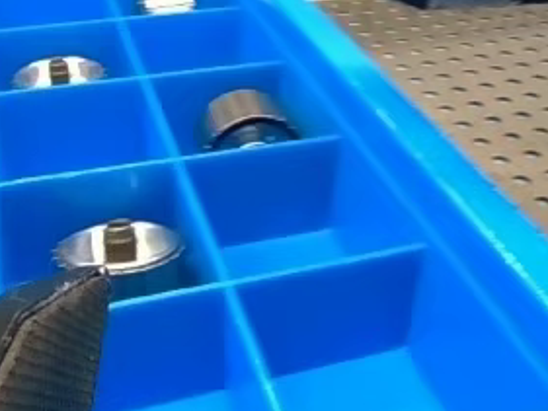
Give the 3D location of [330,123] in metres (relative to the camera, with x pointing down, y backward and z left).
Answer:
(-0.027, -0.253, -0.019)

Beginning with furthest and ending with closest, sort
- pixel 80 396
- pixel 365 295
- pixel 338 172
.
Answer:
pixel 338 172
pixel 365 295
pixel 80 396

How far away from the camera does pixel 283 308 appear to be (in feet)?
0.668

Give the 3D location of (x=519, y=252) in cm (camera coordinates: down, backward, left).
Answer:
(1.0, -16.9, -5.4)

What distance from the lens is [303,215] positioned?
264 mm

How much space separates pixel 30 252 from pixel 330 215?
0.100m

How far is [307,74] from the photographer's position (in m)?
0.271

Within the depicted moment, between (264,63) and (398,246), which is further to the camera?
(264,63)

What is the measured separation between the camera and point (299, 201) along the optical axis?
0.261 m

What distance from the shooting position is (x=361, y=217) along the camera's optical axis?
24.1cm

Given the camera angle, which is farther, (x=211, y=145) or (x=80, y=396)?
(x=211, y=145)

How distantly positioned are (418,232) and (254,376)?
5.9 cm

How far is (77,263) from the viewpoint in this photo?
0.717ft

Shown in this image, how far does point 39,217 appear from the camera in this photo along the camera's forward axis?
23.4cm

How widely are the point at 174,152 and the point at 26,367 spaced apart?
7.02 inches

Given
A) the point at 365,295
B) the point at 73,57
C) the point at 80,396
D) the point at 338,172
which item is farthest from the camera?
the point at 73,57

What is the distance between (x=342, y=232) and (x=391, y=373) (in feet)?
0.194

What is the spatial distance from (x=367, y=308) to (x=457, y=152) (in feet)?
0.160

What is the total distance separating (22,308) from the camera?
3.32 inches

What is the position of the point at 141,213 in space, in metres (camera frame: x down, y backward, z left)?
(0.003, -0.244, 0.042)

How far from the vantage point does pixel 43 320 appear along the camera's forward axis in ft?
0.275

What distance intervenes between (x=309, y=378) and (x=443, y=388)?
3.7cm
